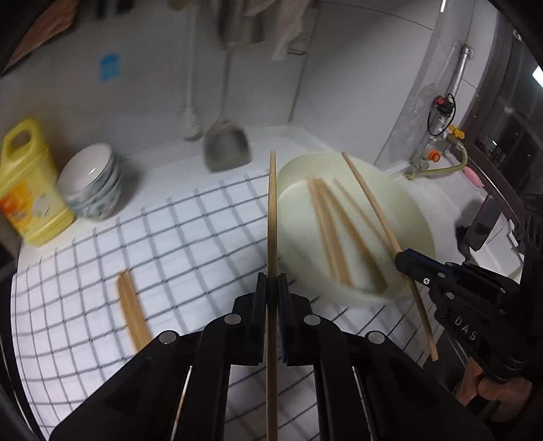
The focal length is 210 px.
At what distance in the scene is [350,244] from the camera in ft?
1.018

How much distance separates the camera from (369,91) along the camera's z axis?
313 mm

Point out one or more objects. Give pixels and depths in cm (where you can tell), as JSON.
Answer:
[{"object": "wooden chopstick", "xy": [272, 217], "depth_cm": 15.1}, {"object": "cream bowl", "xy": [417, 217], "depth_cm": 32.3}, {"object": "metal spatula", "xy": [226, 149], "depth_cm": 36.4}, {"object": "yellow detergent bottle", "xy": [23, 190]}, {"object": "checked cloth", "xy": [190, 244], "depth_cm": 28.6}]

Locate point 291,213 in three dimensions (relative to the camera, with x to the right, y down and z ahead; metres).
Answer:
(0.031, -0.021, 0.328)

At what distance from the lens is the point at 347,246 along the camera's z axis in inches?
12.04

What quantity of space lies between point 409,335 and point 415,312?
0.049m

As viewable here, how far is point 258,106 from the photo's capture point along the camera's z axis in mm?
429

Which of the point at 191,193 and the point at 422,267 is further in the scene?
the point at 191,193

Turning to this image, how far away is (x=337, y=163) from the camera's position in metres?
0.383

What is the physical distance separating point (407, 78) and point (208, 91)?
1.228ft

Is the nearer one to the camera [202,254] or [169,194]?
[202,254]

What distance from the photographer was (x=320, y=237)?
1.011 ft

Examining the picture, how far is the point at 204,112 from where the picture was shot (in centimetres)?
35.9

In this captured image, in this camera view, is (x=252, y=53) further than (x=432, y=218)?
No

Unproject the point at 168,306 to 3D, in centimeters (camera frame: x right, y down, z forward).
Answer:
(-13.0, 10.0, 22.5)

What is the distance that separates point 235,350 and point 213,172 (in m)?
0.380

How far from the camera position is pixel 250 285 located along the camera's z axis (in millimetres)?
268

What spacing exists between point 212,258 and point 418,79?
0.464 metres
